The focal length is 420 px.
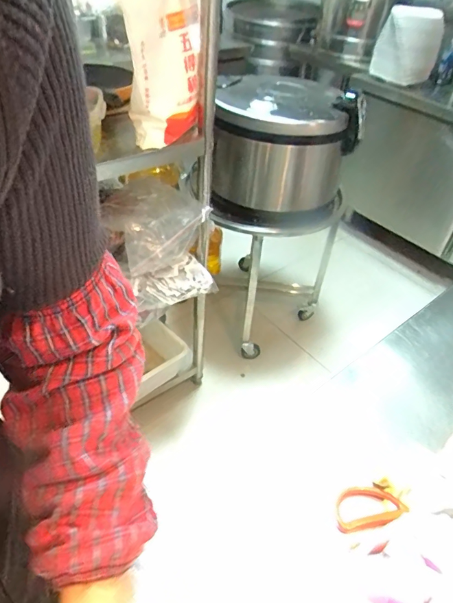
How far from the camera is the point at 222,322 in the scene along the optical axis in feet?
5.961

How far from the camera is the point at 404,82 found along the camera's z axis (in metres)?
1.798

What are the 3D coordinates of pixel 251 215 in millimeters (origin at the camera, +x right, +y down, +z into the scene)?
(80, -275, 1327)

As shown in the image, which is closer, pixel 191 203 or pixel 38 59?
pixel 38 59

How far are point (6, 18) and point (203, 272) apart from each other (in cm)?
99.5

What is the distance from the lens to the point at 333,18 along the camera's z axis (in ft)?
7.208

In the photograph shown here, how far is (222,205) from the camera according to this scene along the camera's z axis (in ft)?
4.523

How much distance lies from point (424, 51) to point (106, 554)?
211.1 cm

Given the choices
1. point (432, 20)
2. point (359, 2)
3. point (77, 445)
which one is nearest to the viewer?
point (77, 445)

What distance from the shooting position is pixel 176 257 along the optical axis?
105.5 centimetres

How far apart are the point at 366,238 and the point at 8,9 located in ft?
8.212

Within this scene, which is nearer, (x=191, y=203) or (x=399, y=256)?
(x=191, y=203)

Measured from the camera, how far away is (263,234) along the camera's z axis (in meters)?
1.275

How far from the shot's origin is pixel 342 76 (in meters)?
2.286

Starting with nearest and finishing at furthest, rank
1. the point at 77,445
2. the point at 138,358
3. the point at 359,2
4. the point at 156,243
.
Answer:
1. the point at 77,445
2. the point at 138,358
3. the point at 156,243
4. the point at 359,2

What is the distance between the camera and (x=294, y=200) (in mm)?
1391

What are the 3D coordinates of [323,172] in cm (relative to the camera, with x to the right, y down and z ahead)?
(30.1, -40.1, 128.7)

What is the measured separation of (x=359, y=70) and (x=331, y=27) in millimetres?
314

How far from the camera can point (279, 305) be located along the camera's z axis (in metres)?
1.883

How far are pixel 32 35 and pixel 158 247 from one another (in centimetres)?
81.2

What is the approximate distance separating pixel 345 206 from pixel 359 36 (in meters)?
0.869

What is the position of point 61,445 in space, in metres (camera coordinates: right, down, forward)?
(-0.111, 0.097, 0.280)
